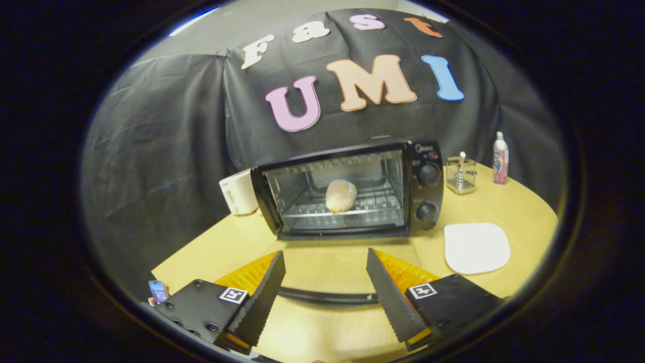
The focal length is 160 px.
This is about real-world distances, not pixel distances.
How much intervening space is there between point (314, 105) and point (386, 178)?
1.733 feet

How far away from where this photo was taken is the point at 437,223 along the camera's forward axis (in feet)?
0.972

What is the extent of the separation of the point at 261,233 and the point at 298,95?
0.722 m

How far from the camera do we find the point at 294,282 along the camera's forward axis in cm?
24.3

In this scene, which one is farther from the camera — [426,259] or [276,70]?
[276,70]

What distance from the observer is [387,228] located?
0.282m

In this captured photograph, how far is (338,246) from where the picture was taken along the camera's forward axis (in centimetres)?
31.6

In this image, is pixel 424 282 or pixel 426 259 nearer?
pixel 424 282

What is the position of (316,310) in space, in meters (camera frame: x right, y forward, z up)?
(-0.015, 0.177, -0.208)

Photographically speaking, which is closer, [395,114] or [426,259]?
[426,259]

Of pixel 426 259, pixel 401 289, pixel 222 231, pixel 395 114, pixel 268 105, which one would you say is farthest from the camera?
pixel 268 105

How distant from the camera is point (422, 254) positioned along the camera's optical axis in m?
0.235

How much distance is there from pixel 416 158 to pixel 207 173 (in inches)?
37.99

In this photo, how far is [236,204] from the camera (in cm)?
55.7

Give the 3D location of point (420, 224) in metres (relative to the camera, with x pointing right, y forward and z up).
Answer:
(0.173, 0.265, -0.078)

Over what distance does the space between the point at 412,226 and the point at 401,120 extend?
22.42 inches

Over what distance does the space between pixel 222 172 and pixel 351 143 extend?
0.745 m

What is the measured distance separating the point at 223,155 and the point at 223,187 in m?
0.431

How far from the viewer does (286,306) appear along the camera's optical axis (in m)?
0.190

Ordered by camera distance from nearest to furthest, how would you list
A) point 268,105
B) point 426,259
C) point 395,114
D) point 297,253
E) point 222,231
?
point 426,259
point 297,253
point 222,231
point 395,114
point 268,105

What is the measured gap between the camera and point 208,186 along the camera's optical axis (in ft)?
2.469

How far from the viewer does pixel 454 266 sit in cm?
17.0

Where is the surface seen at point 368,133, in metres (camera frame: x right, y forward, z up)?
(0.184, 0.684, 0.277)
